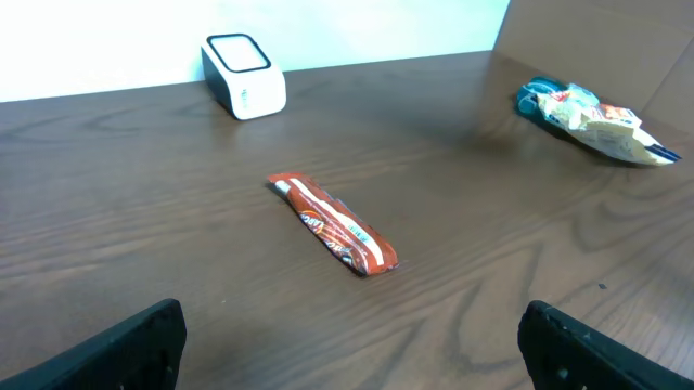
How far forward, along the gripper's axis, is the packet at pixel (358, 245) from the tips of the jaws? Roughly 0.202 meters.
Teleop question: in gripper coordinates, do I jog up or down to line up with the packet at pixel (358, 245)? Down.
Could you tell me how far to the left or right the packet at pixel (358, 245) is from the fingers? 0.008 meters right.
